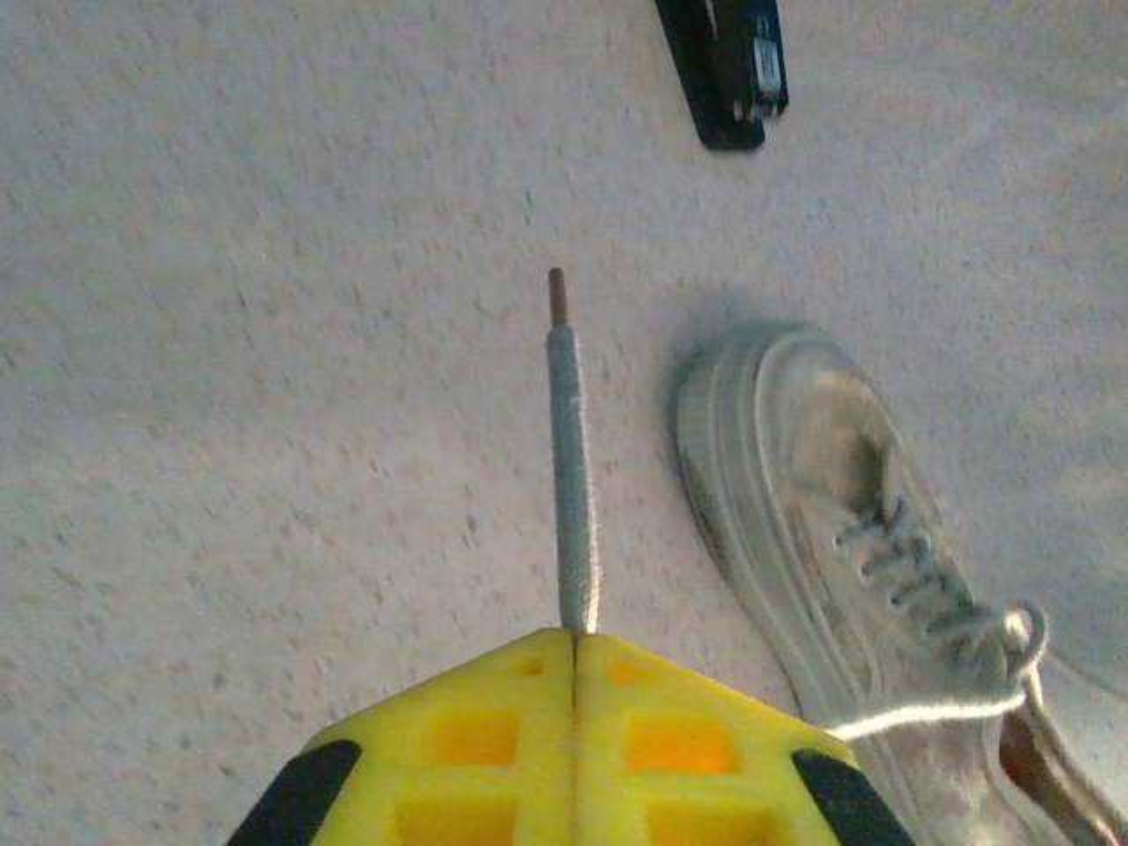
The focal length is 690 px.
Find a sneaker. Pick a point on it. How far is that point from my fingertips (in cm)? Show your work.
Where the fingertips would meet: at (573, 674), depth ≈ 9.3 cm
Sneaker: at (813, 506), depth ≈ 25.8 cm
Forward = object depth - fingertip depth = 25.8 - 9.3 = 16.5 cm
Right of the fingertips ≈ 9.3 cm
Down from the fingertips ≈ -0.2 cm
Straight-line distance = √(forward² + right² + down²) = √(16.5² + 9.3² + (-0.2)²) = 18.9 cm
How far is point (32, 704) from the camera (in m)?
0.19
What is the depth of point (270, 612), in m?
0.22
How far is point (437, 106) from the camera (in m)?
0.29
